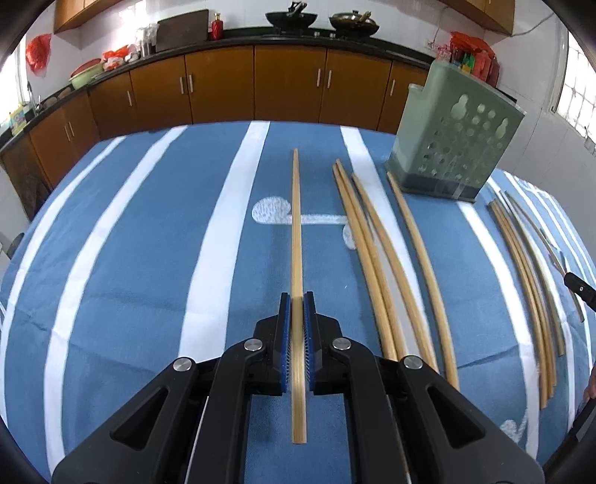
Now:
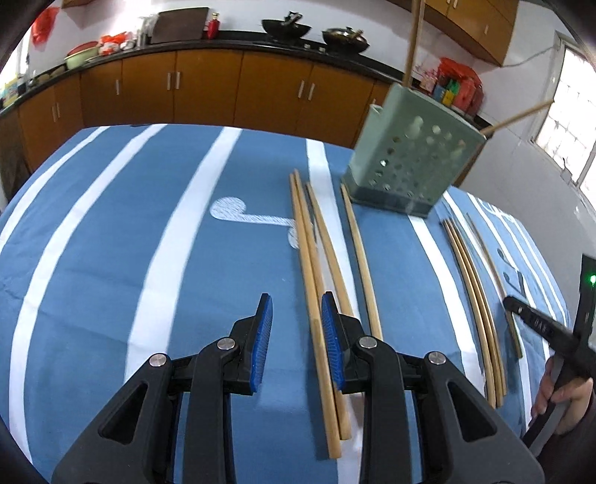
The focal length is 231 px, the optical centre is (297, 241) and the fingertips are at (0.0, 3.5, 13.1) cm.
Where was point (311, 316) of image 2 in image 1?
[379, 324]
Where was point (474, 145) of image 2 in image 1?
[515, 122]
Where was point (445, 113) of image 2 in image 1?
[488, 91]
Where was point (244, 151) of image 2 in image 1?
[277, 145]
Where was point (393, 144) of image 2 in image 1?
[440, 127]
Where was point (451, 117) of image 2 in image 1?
[493, 94]
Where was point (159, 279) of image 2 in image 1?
[204, 297]
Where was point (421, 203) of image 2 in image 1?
[469, 187]
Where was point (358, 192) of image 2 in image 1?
[407, 180]
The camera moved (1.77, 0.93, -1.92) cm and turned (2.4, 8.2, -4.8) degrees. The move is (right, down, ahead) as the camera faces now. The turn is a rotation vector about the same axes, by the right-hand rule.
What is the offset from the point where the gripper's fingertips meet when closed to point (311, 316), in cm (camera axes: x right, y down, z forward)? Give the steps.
In image 1: (379, 324)
Lens distortion: too large to triangulate
Depth ≈ 15.1 cm
Right of the camera ≈ 1.0 cm
Down from the camera ≈ 5.1 cm
From the fingertips = (right, down, depth) − fingertips = (1.0, 5.1, 15.1) − (0.0, 3.5, 13.1) = (1.0, 1.6, 2.0) cm
Between the fingers? no
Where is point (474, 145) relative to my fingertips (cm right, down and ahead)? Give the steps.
In image 1: (515, 122)
Lens distortion: too large to triangulate
Depth ≈ 18.7 cm
Right of the camera ≈ 20.3 cm
Down from the camera ≈ -11.1 cm
From the fingertips = (right, down, depth) − fingertips = (20.3, -11.1, 18.7) − (0.0, 3.5, 13.1) = (20.3, -14.6, 5.6) cm
Between the fingers? no
